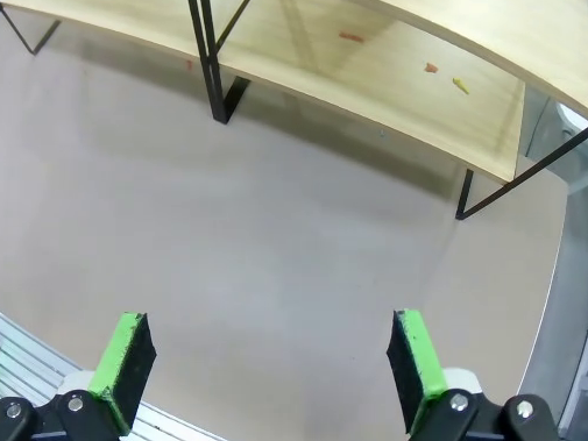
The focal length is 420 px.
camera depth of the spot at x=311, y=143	64.1 centimeters
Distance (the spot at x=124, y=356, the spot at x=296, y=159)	54.4 centimeters
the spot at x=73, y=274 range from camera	56.7 centimeters
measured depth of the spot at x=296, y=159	63.3 centimeters
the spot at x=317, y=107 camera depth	65.7 centimeters
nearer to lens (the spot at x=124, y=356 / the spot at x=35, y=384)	The spot at x=124, y=356
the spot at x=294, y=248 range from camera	60.2 centimeters
